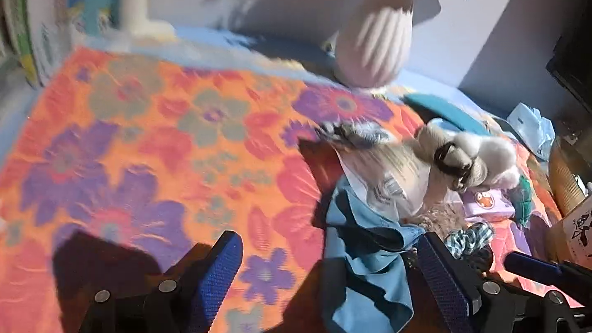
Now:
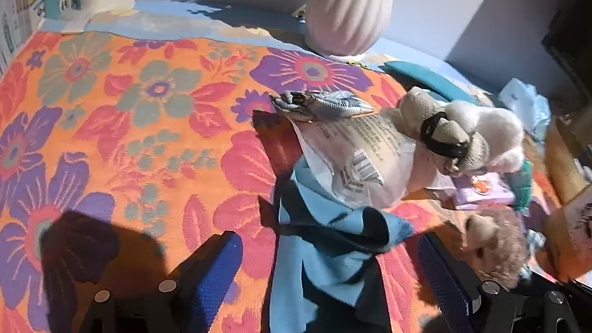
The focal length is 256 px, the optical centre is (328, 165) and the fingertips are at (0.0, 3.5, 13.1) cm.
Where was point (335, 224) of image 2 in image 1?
[370, 228]
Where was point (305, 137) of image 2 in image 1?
[346, 163]
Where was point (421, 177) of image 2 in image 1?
[435, 193]
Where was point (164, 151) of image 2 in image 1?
[226, 169]
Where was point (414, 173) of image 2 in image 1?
[429, 190]
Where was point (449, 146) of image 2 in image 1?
[456, 169]
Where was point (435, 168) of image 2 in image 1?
[446, 186]
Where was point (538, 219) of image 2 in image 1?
[540, 231]
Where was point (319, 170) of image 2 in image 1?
[357, 187]
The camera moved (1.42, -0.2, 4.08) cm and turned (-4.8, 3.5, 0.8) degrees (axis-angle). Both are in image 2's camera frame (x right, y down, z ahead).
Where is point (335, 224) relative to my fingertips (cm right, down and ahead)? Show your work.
In image 1: (370, 228)
Lens distortion: too large to triangulate
Depth by eye: about 11.8 cm
Right of the camera = (x - centre x) * depth / focal length = (335 - 328) * 11.8 / 256 = 0.3 cm
Down from the camera = (y - centre y) * depth / focal length = (224 - 165) * 11.8 / 256 = 2.7 cm
From the fingertips = (right, down, depth) - fingertips = (0.3, 2.7, 11.8) - (0.0, 3.5, 13.1) = (0.3, -0.8, -1.3) cm
Between the fingers? maybe
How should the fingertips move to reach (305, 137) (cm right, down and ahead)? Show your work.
In image 1: (346, 163)
Lens distortion: small
Corrected for the turn = (346, 163) rotated by (4.8, -3.5, -0.8) degrees = (330, 141)
Disparity in x = 330 - 305 = 25 px
Pixels from centre = 330 - 328 = 2 px
Depth = (focal length * move right - pixels from centre * move ahead) / disparity = (256 * 1.42 - 2 * 4.08) / 25 = (363.52 - 8.16) / 25 = 355.36 / 25 = 14.2 cm
Right of the camera = (x - centre x) * depth / focal length = (305 - 328) * 14.2 / 256 = -1.3 cm
Down from the camera = (y - centre y) * depth / focal length = (137 - 165) * 14.2 / 256 = -1.6 cm
From the fingertips = (right, down, depth) - fingertips = (-1.3, -1.6, 14.2) - (0.0, 3.5, 13.1) = (-1.3, -5.1, 1.1) cm
Between the fingers? no
